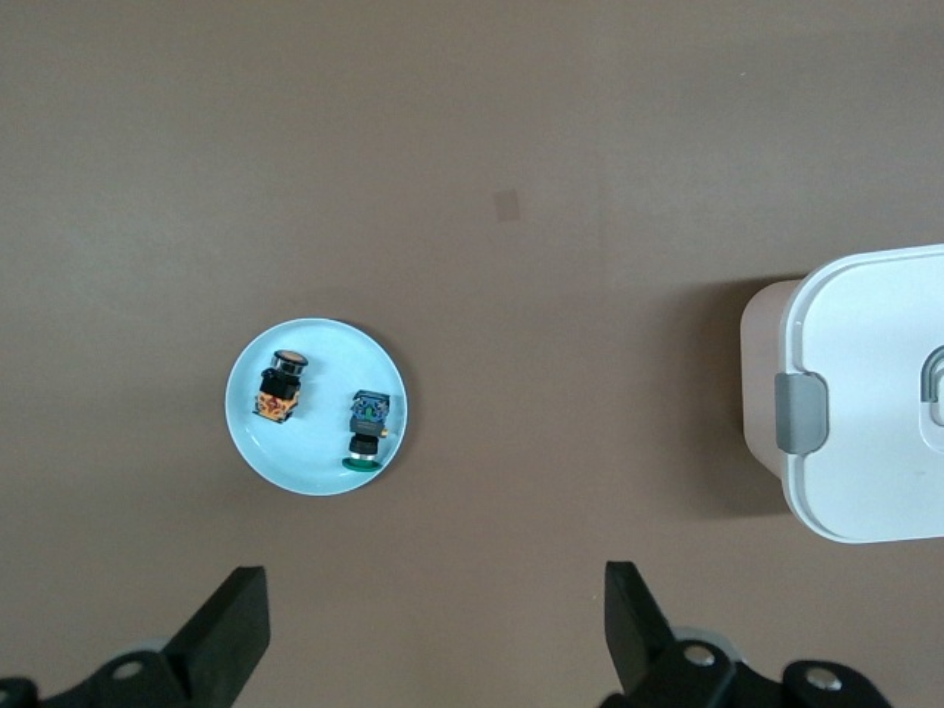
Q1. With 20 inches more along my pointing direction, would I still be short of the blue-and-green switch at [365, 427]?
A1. No

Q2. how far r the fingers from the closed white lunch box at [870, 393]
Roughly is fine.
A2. About 17 inches

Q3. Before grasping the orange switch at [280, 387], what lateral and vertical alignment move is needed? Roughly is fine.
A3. 7 inches to the left and 0 inches up

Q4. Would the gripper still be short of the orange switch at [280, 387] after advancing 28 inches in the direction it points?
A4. No

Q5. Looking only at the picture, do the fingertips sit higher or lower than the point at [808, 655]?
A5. Higher

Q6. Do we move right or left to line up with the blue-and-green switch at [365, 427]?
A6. Left

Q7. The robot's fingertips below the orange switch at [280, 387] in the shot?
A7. Yes

